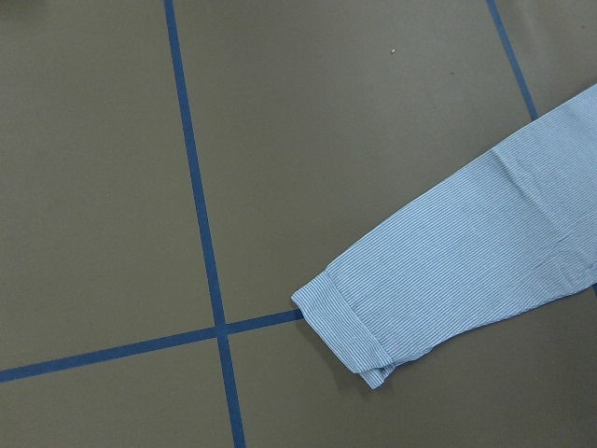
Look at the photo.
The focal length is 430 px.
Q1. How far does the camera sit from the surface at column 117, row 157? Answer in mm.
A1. Somewhere near 439 millimeters.

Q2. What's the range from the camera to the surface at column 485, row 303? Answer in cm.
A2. I'd say 44.4 centimeters.

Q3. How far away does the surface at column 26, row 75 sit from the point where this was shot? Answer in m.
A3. The depth is 0.451 meters.

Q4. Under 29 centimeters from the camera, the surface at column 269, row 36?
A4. No

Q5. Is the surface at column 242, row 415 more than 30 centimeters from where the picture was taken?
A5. Yes

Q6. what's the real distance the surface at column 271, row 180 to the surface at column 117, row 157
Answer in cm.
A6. About 15.8 centimeters.

